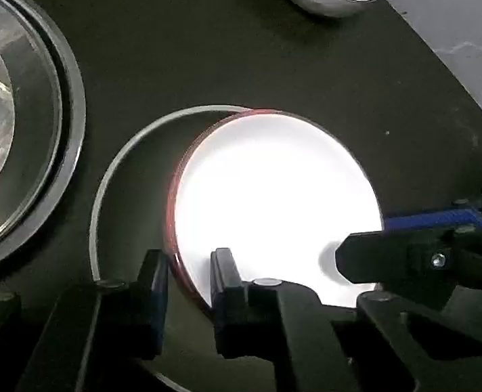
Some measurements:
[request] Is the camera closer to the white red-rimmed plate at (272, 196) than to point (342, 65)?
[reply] Yes.
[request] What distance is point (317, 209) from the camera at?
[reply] About 0.203 metres.
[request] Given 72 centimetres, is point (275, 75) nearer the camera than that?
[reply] Yes.
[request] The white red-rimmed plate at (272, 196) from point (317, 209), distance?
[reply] About 0.020 metres.
